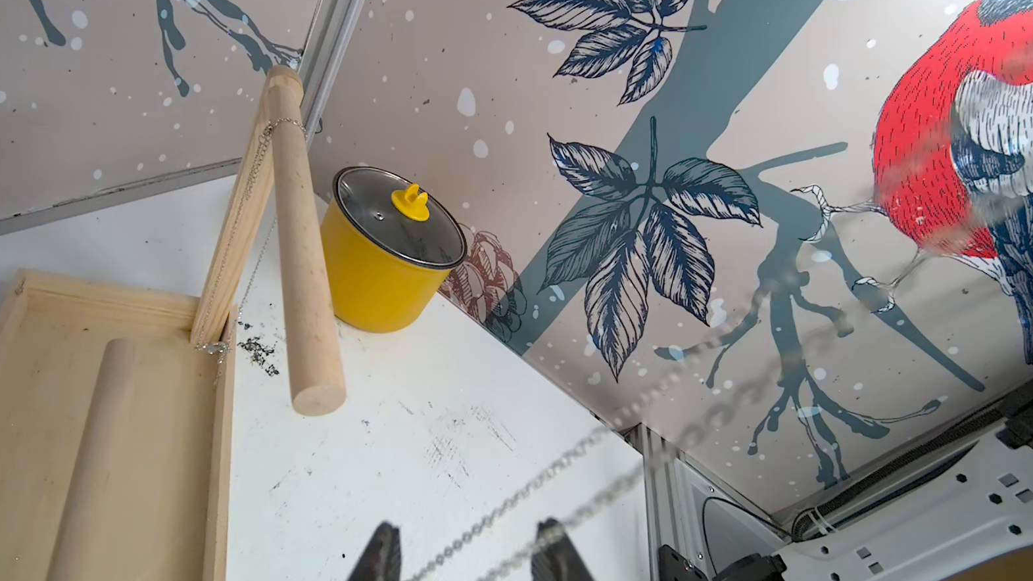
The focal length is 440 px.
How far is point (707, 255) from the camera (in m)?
0.59
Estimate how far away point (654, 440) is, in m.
0.73
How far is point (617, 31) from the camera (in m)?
0.52
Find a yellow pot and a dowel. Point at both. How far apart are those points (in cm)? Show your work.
Yellow pot: pixel (392, 239), depth ≈ 47.1 cm
Dowel: pixel (318, 387), depth ≈ 14.4 cm
Difference in the image plane ≈ 8.3 cm
Depth difference = 47.1 - 14.4 = 32.7 cm
Straight-line distance = √(difference in the image plane² + depth difference²) = √(8.3² + 32.7²) = 33.7 cm
